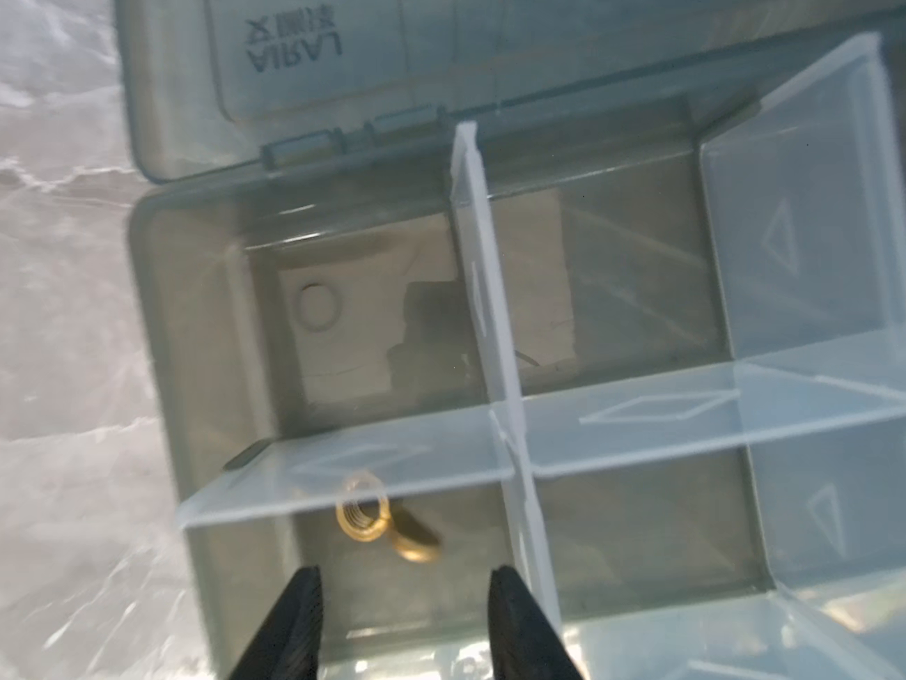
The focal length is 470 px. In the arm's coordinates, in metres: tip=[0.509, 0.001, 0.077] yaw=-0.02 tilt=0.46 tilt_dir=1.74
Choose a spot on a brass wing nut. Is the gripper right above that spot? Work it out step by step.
Brass wing nut: pixel (387, 524)
Spot straight below the gripper: (415, 496)
Offset right in the picture ≈ -0.008 m
Offset up in the picture ≈ -0.007 m
Picture right, in the arm's axes = (cos(yaw), sin(yaw)) = (cos(-0.02), sin(-0.02)) = (1.000, -0.020)
Picture up, in the arm's axes = (-sin(yaw), cos(yaw)) = (0.020, 1.000)
Move = offset right × picture right + offset up × picture up = -0.008 × (1.000, -0.020) + (-0.007) × (0.020, 1.000) = (-0.008, -0.007) m
Goal = tip + move = (0.509, 0.001) + (-0.008, -0.007) = (0.501, -0.006) m
Distance to move = √((-0.008)² + (-0.007)²) = 0.011 m
Lined up (within 0.02 m)? 0.011 < 0.02, so yes
